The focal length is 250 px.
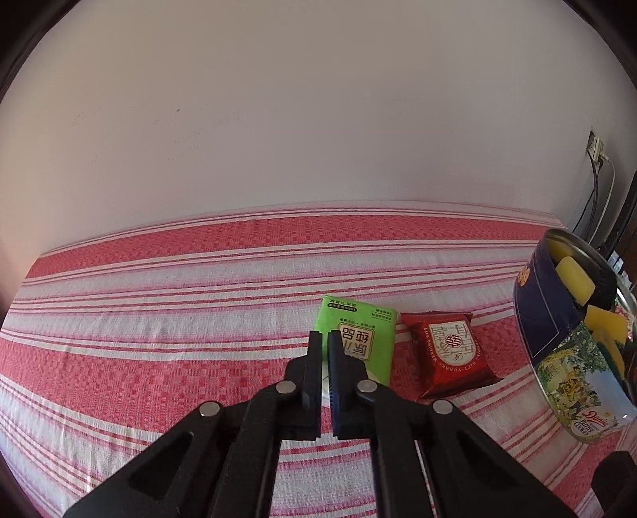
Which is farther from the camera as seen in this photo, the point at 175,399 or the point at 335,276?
the point at 335,276

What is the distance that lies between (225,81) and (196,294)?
20.4 centimetres

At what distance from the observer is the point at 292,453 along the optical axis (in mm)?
101

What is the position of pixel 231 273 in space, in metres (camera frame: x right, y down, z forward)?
(-0.073, 0.001, 0.193)

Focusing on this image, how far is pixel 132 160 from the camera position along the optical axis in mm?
194

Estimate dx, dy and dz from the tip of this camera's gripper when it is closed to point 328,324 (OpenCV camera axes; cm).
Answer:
(0.4, -0.6, 0.2)

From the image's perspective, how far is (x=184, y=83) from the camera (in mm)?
160

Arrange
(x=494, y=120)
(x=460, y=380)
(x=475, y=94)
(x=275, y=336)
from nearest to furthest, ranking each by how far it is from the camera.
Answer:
(x=460, y=380) → (x=275, y=336) → (x=475, y=94) → (x=494, y=120)

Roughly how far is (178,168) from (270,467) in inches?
11.02

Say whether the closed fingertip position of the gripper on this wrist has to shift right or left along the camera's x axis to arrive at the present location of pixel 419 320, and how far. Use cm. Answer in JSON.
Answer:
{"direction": "right", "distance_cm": 6.5}

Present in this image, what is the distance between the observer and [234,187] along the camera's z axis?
257 mm

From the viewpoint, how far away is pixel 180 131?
194 millimetres

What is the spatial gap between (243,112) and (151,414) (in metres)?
0.267

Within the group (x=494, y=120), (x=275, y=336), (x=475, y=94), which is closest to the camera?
(x=275, y=336)

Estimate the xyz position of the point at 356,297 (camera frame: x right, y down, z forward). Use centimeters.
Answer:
(2.6, 1.9, 18.1)

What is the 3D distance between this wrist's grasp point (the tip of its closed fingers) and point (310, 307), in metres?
0.044

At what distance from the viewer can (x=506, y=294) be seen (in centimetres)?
18.8

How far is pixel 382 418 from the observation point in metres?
0.062

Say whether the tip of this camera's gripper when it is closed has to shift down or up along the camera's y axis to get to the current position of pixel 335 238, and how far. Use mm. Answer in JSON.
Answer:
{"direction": "up", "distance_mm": 67}

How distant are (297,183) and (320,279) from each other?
140mm

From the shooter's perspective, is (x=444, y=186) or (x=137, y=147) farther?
(x=444, y=186)

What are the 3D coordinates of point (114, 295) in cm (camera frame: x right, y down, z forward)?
(-18.8, 2.1, 16.5)

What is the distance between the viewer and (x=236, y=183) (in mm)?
255

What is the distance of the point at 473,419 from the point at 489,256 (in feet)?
0.617

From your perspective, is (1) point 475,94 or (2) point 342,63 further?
(1) point 475,94

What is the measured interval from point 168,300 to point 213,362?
0.071 metres

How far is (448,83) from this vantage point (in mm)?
210
